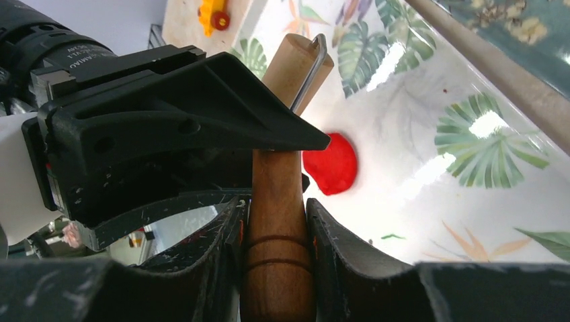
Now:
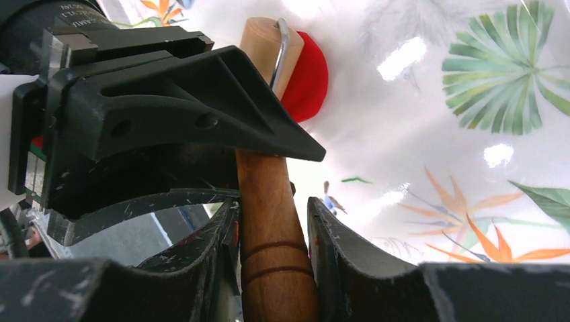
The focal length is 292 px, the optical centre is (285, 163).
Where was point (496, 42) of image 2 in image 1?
[468, 121]
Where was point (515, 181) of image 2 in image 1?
[520, 228]
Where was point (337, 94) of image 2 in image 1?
[366, 170]
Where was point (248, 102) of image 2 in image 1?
moved
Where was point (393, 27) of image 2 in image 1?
[394, 119]
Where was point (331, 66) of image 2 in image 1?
[358, 150]
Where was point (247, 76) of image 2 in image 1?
moved
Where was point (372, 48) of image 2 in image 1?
[383, 135]
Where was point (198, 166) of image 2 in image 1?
moved
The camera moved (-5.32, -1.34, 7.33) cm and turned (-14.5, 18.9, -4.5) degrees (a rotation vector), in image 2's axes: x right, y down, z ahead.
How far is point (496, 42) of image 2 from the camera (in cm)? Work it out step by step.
Same point in image 1: (468, 121)
Lens distortion: small
Without the rotation = (468, 121) rotated by (14.5, -18.9, 4.5) degrees = (365, 62)
Disparity in x = 365 - 496 = -131 px
Pixels from centre = 365 - 285 = 80 px
Depth = (focal length * move right - pixels from centre * move ahead) / disparity = (292 * (-5.32) - 80 * 7.33) / (-131) = (-1553.44 - 586.4) / (-131) = -2139.84 / (-131) = 16.3 cm
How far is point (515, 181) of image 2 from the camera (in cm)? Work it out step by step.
Same point in image 1: (520, 228)
Lens distortion: small
Without the rotation = (520, 228) rotated by (14.5, -18.9, 4.5) degrees = (385, 159)
Disparity in x = 385 - 515 = -130 px
Pixels from centre = 385 - 285 = 100 px
Depth = (focal length * move right - pixels from centre * move ahead) / disparity = (292 * (-5.32) - 100 * 7.33) / (-130) = (-1553.44 - 733) / (-130) = -2286.44 / (-130) = 17.6 cm
